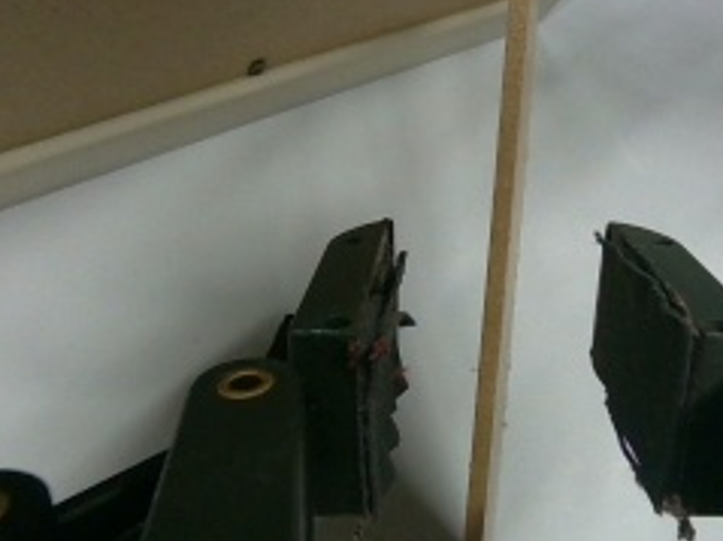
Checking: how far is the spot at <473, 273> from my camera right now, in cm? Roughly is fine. 19 cm
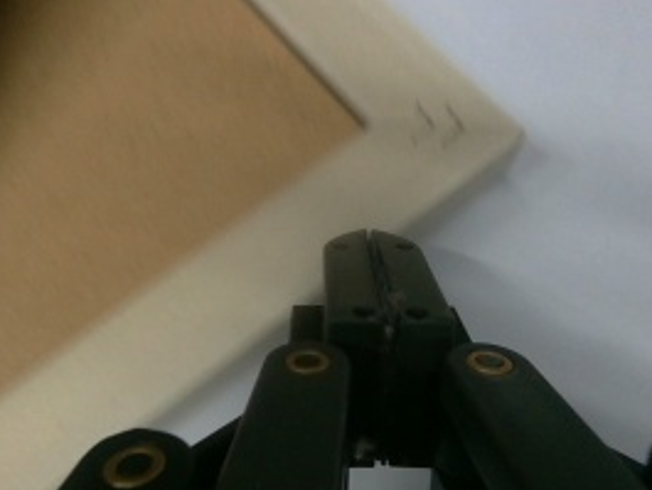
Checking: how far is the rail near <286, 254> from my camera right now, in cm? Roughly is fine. 13 cm
